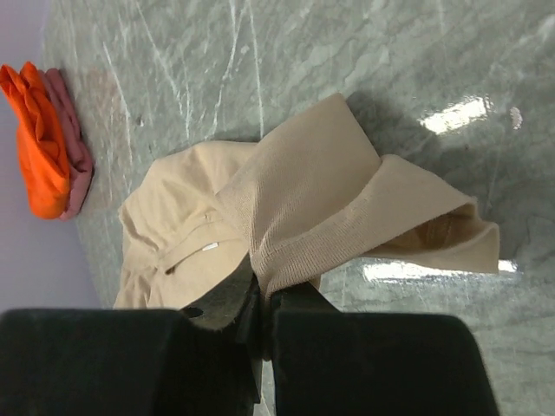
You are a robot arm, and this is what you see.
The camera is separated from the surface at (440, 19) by 0.145 m.
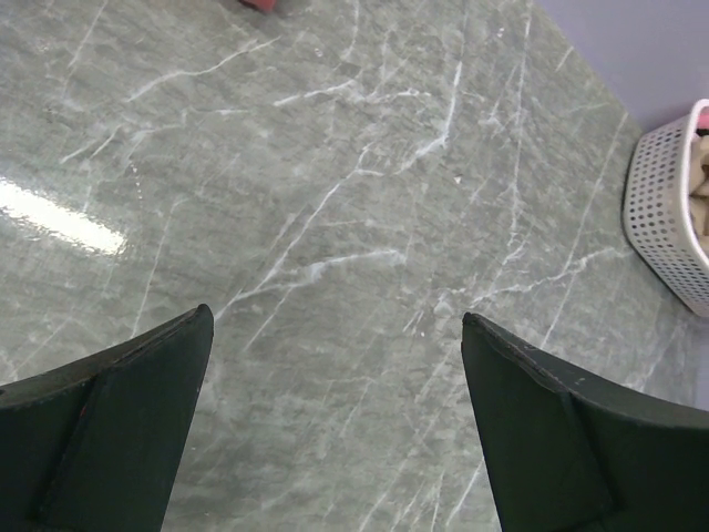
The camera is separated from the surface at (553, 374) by 0.091 m.
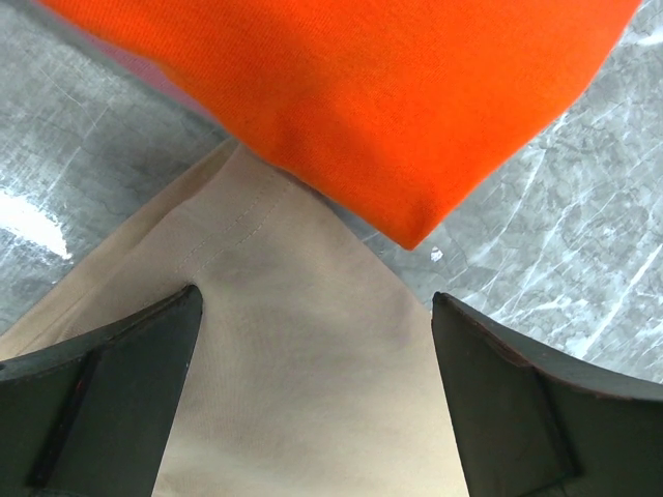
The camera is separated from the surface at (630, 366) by 0.285 m.
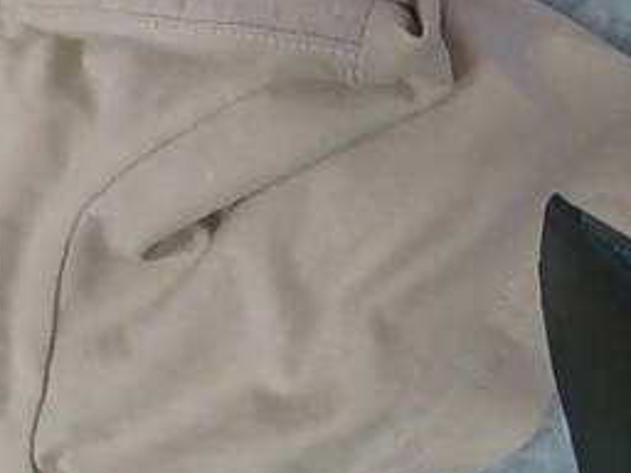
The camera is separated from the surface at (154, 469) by 0.279 m.
